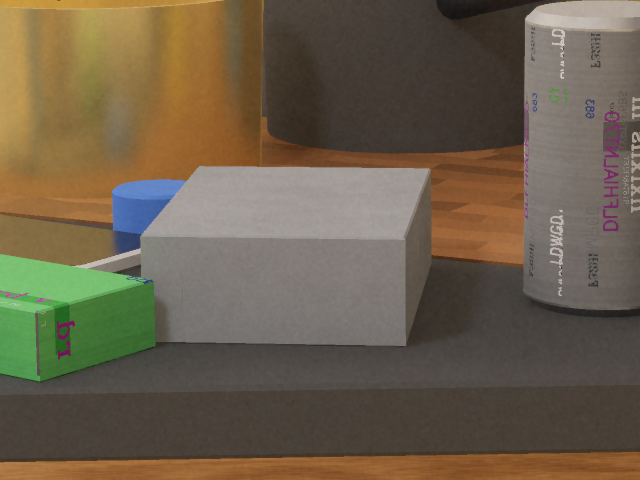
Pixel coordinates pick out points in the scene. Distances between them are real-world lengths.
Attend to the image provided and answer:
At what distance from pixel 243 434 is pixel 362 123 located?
0.483 m

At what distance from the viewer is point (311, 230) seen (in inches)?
41.14

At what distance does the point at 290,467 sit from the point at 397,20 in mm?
724

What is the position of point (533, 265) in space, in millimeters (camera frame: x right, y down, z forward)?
(87, 10, 1096)

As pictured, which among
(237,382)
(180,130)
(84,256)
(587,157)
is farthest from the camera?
(180,130)

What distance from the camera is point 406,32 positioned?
1.433m

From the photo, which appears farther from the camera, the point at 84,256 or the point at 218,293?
the point at 84,256

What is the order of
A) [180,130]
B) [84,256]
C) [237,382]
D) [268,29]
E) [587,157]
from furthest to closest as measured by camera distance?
[268,29] > [180,130] > [84,256] > [587,157] > [237,382]

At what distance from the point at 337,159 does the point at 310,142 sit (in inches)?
1.62

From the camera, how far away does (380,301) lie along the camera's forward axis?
1036 millimetres

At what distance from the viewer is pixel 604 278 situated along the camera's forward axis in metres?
1.077

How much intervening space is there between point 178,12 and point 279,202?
25.0 cm

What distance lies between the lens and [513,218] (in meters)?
1.275

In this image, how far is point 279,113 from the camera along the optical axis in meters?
1.491

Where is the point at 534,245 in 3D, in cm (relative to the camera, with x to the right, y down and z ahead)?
(8.8, 0.2, 109.3)

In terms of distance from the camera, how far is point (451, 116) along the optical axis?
144.6cm

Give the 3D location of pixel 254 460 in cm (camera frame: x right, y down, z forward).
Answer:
(-5.1, 17.2, 208.9)

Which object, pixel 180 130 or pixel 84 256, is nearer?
pixel 84 256

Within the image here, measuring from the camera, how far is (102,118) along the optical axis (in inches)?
52.16

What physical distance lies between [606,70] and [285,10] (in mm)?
434

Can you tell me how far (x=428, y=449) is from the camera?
993 millimetres

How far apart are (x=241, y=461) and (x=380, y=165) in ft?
2.337

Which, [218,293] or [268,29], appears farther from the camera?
[268,29]
